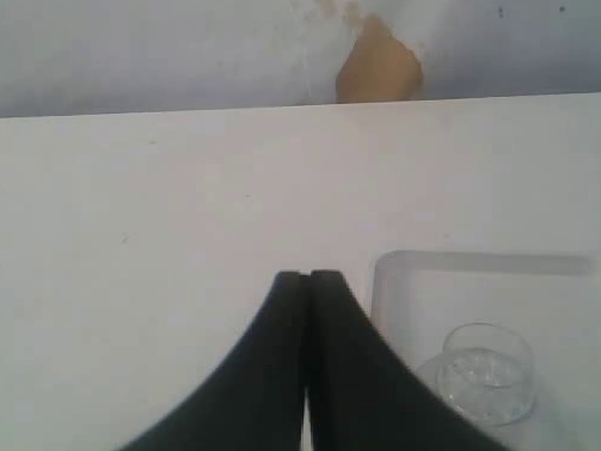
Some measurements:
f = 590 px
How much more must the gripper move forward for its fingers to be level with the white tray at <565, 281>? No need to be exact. 248 mm
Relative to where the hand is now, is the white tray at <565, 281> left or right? right
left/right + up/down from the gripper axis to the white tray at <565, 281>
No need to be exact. right: 181 mm and down: 157 mm
